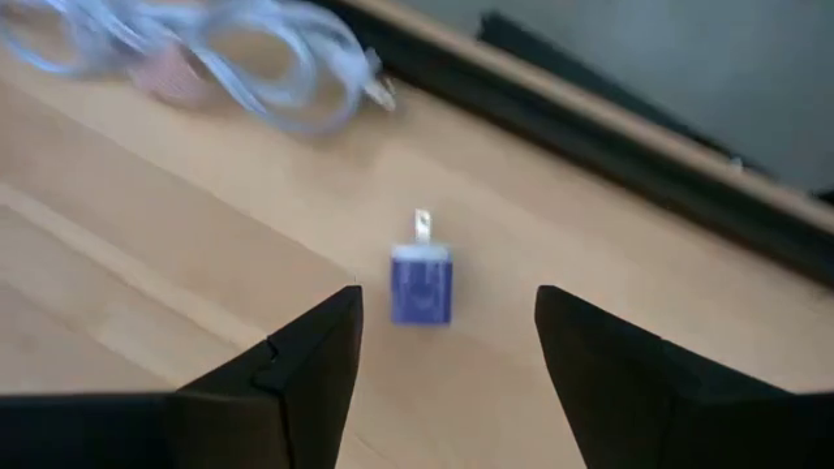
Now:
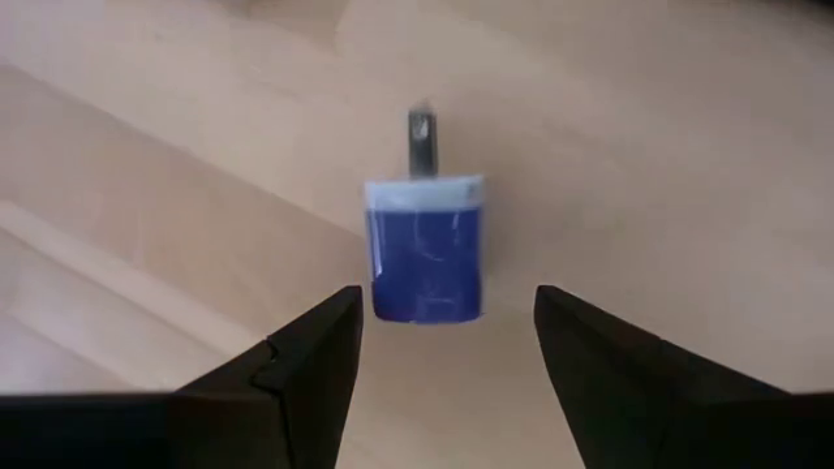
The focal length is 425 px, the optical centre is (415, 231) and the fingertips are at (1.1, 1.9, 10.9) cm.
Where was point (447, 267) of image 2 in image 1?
[433, 292]
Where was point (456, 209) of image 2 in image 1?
[441, 260]
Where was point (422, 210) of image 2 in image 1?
[422, 259]
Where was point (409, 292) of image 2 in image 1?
[411, 305]
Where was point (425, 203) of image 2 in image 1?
[424, 256]
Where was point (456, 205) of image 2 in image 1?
[441, 258]
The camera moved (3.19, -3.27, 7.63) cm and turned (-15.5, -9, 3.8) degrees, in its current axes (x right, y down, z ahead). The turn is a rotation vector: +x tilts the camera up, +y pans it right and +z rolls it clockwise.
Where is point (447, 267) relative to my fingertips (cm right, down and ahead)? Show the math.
In image 1: (433, 292)
Lens distortion: small
Without the rotation = (433, 292) rotated by (15.5, 9, -3.8) degrees = (501, 173)
Disparity in y = 173 − 267 = -94 px
Pixels from centre = 173 − 231 = -58 px
Depth = (focal length × move down − pixels from centre × move ahead) / disparity = (425 × (-3.27) − (-58) × 7.63) / (-94) = (-1389.75 − (-442.54)) / (-94) = -947.21 / (-94) = 10.1 cm
Right of the camera = (x − centre x) × depth / focal length = (447 − 415) × 10.1 / 425 = 0.8 cm
Down from the camera = (y − centre y) × depth / focal length = (267 − 231) × 10.1 / 425 = 0.9 cm
From the fingertips = (right, down, depth) − fingertips = (0.8, 0.9, 10.1) − (1.1, 1.9, 10.9) = (-0.3, -1.0, -0.8) cm
Would closing now pinch that exact spot? maybe
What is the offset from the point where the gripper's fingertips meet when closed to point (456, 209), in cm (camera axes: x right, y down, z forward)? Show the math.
In image 1: (441, 260)
Lens distortion: small
Without the rotation = (441, 260) rotated by (15.5, 9, -3.8) degrees = (509, 139)
Disparity in y = 139 − 209 = -70 px
Pixels from centre = 139 − 231 = -92 px
Depth = (focal length × move down − pixels from centre × move ahead) / disparity = (425 × (-3.27) − (-92) × 7.63) / (-70) = (-1389.75 − (-701.96)) / (-70) = -687.79 / (-70) = 9.8 cm
Right of the camera = (x − centre x) × depth / focal length = (456 − 415) × 9.8 / 425 = 0.9 cm
Down from the camera = (y − centre y) × depth / focal length = (209 − 231) × 9.8 / 425 = -0.5 cm
From the fingertips = (right, down, depth) − fingertips = (0.9, -0.5, 9.8) − (1.1, 1.9, 10.9) = (-0.2, -2.4, -1.1) cm
Would closing now pinch that exact spot? no
